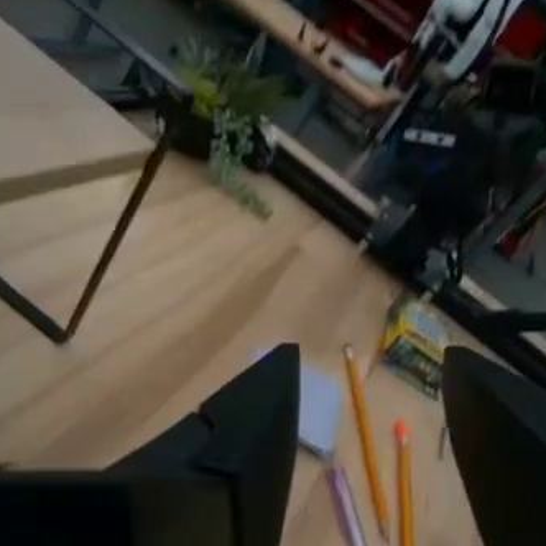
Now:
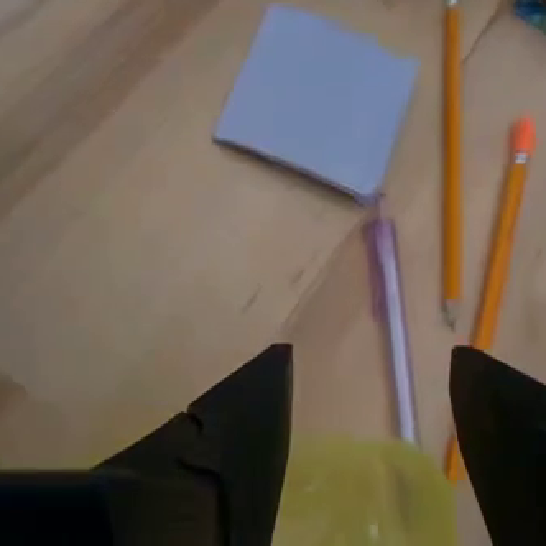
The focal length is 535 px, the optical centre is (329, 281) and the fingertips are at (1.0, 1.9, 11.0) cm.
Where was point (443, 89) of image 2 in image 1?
[354, 401]
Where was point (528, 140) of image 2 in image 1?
[406, 430]
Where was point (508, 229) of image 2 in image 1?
[407, 481]
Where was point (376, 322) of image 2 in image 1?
[342, 535]
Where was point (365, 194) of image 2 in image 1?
[325, 451]
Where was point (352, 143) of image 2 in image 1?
[315, 421]
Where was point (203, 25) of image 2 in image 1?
[221, 354]
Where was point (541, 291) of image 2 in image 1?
[433, 526]
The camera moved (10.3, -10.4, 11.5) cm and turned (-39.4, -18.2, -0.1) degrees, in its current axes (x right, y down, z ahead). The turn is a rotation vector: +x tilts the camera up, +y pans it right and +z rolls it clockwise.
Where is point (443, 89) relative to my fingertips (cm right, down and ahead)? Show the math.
In image 1: (354, 401)
Lens distortion: small
Corrected for the turn = (354, 401) rotated by (39.4, 18.2, 0.1) degrees = (552, 2)
Parallax in x = 552 − 443 = 109 px
Pixels from centre = 552 − 329 = 223 px
Depth = (focal length × move right − pixels from centre × move ahead) ÷ parallax = (535 × 10.3 − 223 × 11.5) ÷ 109 = (5510.5 − 2564.5) ÷ 109 = 2946 ÷ 109 = 27.0 cm
Right of the camera = (x − centre x) × depth ÷ focal length = (443 − 329) × 27.0 ÷ 535 = 5.8 cm
Down from the camera = (y − centre y) × depth ÷ focal length = (89 − 281) × 27.0 ÷ 535 = -9.7 cm
From the fingertips = (right, down, depth) − fingertips = (5.8, -9.7, 27.0) − (1.0, 1.9, 11.0) = (4.8, -11.6, 16.0) cm
Between the fingers? no
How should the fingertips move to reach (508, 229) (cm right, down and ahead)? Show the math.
In image 1: (407, 481)
Lens distortion: small
Corrected for the turn = (407, 481) rotated by (39.4, 18.2, 0.1) degrees = (600, 95)
Parallax in y = 95 − 229 = -134 px
Pixels from centre = 95 − 281 = -186 px
Depth = (focal length × move down − pixels from centre × move ahead) ÷ parallax = (535 × (-10.4) − (-186) × 11.5) ÷ (-134) = (-5564 − (-2139)) ÷ (-134) = -3425 ÷ (-134) = 25.6 cm
Right of the camera = (x − centre x) × depth ÷ focal length = (508 − 329) × 25.6 ÷ 535 = 8.6 cm
Down from the camera = (y − centre y) × depth ÷ focal length = (229 − 281) × 25.6 ÷ 535 = -2.5 cm
From the fingertips = (right, down, depth) − fingertips = (8.6, -2.5, 25.6) − (1.0, 1.9, 11.0) = (7.6, -4.4, 14.6) cm
Between the fingers? no
